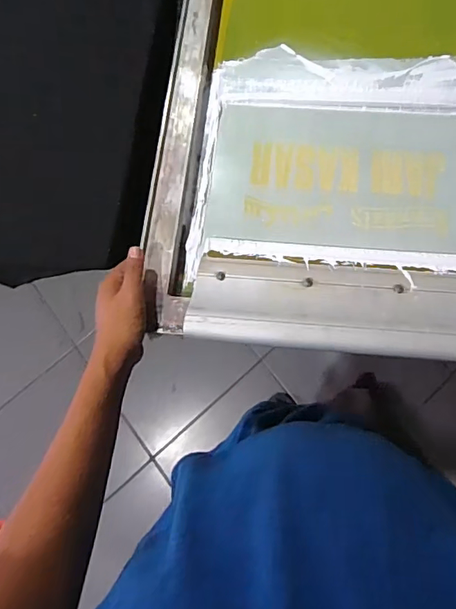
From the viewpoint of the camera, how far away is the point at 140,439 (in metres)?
1.442

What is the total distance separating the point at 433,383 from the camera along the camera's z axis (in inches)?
51.84

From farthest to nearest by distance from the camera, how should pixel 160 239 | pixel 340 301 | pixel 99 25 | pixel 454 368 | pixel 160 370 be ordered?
pixel 160 370
pixel 454 368
pixel 99 25
pixel 160 239
pixel 340 301

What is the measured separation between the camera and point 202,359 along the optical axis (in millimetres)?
1442

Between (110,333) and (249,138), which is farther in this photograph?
(249,138)

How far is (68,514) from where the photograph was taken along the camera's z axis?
47.2cm

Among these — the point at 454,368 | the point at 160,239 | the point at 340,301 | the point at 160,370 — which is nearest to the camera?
the point at 340,301

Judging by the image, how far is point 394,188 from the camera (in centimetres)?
55.2

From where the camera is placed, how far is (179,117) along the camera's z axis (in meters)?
0.571

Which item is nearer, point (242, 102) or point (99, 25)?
point (242, 102)

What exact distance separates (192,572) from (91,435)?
21.1 cm

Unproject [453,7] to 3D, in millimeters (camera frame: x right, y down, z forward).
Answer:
(323, -424, 564)

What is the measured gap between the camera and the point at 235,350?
4.719 ft

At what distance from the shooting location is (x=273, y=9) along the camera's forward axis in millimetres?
608

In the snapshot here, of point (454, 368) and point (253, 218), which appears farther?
point (454, 368)

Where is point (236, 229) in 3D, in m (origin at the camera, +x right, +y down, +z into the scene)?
(0.012, -0.096, 0.566)

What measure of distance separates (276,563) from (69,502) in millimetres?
238

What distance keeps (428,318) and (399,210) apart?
0.474ft

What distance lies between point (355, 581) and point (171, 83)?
54.4 centimetres

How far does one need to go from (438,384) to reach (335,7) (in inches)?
41.50

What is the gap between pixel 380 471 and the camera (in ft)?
1.404

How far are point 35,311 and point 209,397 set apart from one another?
70.8 centimetres

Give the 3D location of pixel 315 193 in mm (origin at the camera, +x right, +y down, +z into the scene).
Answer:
(111, -143, 567)
